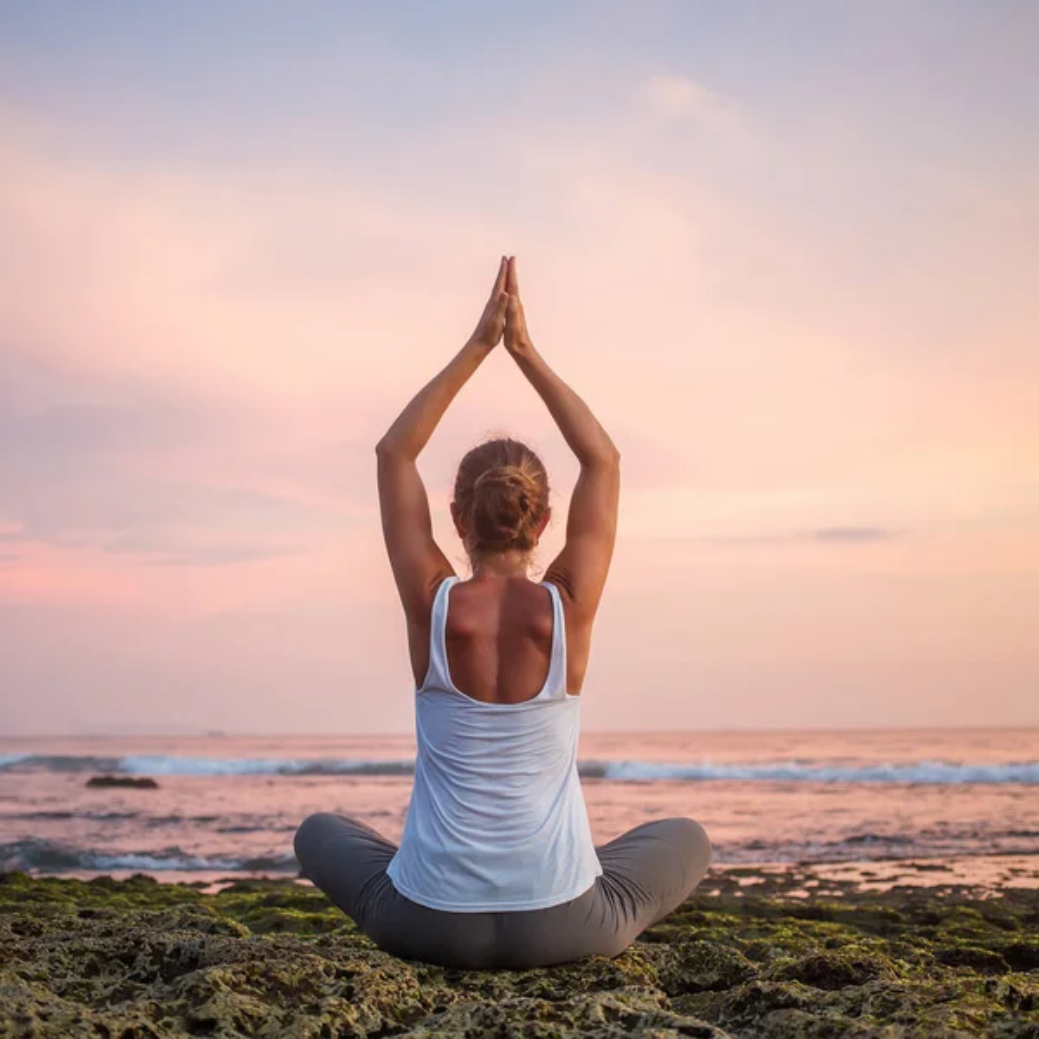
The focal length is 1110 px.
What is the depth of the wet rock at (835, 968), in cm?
349.4
